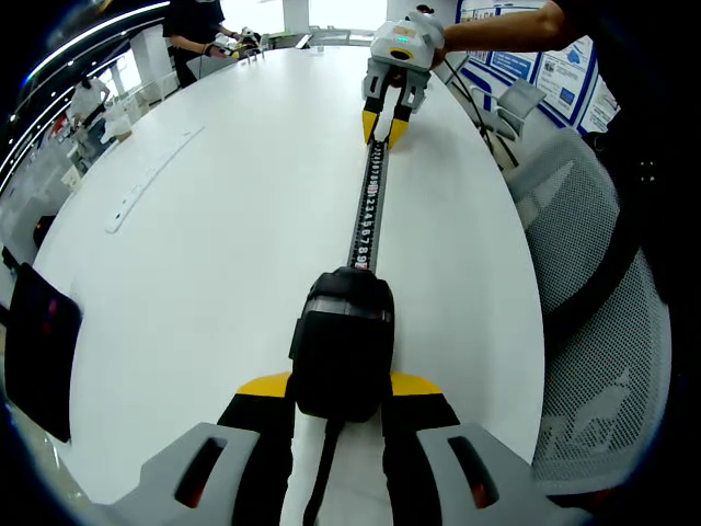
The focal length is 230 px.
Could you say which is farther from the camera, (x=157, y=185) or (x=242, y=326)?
(x=157, y=185)

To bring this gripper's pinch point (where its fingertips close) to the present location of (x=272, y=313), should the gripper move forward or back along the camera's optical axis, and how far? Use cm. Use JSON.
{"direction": "forward", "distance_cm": 6.6}

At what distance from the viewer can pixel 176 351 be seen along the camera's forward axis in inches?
6.23

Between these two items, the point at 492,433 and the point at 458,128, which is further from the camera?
the point at 458,128

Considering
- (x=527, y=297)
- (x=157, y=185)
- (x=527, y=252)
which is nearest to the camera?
(x=527, y=297)

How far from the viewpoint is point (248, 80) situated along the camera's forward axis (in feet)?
1.826

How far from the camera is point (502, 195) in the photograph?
26.9 cm

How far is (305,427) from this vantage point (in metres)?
0.138

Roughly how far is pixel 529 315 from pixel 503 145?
2522 mm

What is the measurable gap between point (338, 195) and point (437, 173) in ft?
0.473

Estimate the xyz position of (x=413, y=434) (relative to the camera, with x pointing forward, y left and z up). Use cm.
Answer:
(6.0, -2.3, -5.6)

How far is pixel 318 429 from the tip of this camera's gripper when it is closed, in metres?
0.066

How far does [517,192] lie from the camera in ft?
0.934

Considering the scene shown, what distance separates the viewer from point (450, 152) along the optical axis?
312 millimetres

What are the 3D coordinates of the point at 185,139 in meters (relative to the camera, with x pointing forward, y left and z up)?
(0.342, 0.332, 0.266)

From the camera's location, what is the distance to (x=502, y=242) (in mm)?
227

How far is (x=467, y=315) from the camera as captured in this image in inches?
7.28

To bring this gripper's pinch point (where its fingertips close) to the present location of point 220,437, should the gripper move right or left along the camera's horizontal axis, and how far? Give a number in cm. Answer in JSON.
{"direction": "left", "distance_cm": 4.4}

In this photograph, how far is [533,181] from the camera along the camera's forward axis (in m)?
0.252

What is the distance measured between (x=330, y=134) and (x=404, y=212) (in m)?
0.190

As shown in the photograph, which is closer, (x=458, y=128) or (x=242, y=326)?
(x=242, y=326)

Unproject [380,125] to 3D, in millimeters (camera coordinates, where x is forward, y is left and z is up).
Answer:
(342, -61, 245)

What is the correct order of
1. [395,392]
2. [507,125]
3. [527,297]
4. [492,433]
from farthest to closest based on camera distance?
[507,125] > [527,297] > [492,433] > [395,392]

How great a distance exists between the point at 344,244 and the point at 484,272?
14.7 cm

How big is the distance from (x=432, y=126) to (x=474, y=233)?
264 millimetres

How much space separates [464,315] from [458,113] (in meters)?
0.509

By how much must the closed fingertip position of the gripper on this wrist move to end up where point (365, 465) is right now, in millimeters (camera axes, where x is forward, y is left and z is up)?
(8, -11, -86)
